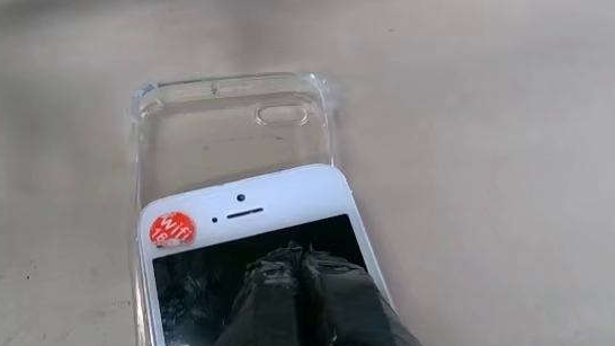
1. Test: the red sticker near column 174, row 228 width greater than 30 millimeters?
No.
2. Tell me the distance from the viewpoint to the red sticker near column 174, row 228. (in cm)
11.3 centimeters.
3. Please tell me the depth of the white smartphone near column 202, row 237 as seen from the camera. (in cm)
11.2 centimeters.
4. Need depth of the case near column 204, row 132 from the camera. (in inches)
5.0 inches.
